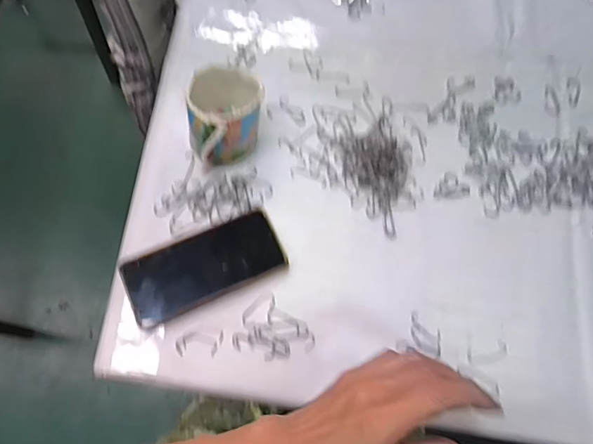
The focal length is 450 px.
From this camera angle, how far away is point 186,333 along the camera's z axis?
0.456 meters

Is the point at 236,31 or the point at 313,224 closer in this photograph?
the point at 313,224

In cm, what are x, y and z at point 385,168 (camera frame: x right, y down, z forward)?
(10.3, -6.2, 53.1)

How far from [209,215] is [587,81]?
19.47 inches

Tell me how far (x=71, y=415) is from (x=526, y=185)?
3.863ft

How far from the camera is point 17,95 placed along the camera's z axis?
133.7cm

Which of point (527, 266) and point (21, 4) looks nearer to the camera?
point (527, 266)

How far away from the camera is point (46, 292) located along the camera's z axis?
4.033ft

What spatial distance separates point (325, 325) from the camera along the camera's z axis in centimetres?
47.0

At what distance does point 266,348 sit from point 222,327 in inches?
1.99

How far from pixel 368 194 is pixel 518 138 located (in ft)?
0.650

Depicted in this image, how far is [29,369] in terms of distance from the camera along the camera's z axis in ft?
3.826

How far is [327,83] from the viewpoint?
572 mm

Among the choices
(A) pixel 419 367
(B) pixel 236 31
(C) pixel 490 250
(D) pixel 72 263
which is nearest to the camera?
(A) pixel 419 367

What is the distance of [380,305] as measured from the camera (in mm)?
481

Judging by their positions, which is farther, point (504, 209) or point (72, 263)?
point (72, 263)

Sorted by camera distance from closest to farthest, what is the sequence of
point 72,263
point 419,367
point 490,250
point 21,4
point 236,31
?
point 419,367
point 490,250
point 236,31
point 72,263
point 21,4

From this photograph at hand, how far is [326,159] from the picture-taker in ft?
1.757

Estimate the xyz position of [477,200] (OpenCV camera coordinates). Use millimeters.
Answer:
(204, -24, 528)

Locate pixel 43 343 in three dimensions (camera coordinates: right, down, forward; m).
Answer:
(-0.701, 0.339, 1.191)

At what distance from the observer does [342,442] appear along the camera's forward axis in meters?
0.278

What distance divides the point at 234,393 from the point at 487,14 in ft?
1.877

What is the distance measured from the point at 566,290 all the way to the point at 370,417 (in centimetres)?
32.4
